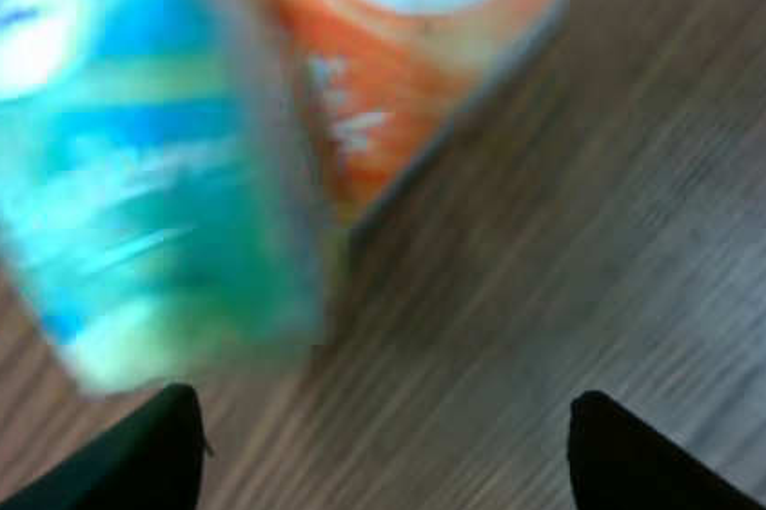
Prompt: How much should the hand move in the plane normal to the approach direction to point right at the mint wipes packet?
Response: 44 mm left / 59 mm up

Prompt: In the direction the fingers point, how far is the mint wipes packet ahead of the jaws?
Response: 9 mm

